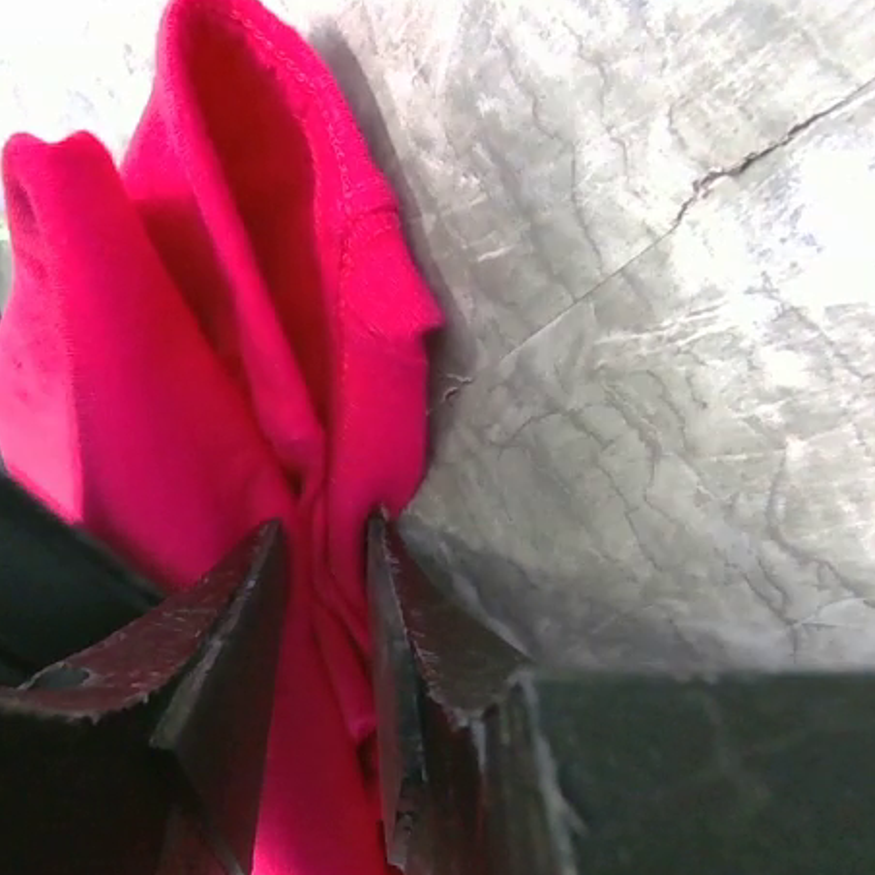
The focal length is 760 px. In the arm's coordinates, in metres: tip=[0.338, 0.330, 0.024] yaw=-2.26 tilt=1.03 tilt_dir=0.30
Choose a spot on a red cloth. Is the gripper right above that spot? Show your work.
Red cloth: pixel (206, 368)
Going straight down, the gripper lands at: (325, 537)
Gap right in the image ~ -0.020 m
Gap up in the image ~ 0.032 m
Image right, in the arm's axes = (cos(yaw), sin(yaw)) = (cos(-2.26), sin(-2.26)) = (-0.636, -0.772)
Image up, in the arm's axes = (-sin(yaw), cos(yaw)) = (0.772, -0.636)
Move = gap right * image right + gap up * image up = -0.020 * (-0.636, -0.772) + 0.032 * (0.772, -0.636) = (0.037, -0.005) m
Goal = tip + move = (0.338, 0.330) + (0.037, -0.005) = (0.375, 0.325) m
Length of the move = sqrt(0.037**2 + (-0.005)**2) = 0.037 m
Lined up (within 0.02 m)? 0.037 >= 0.02, so no
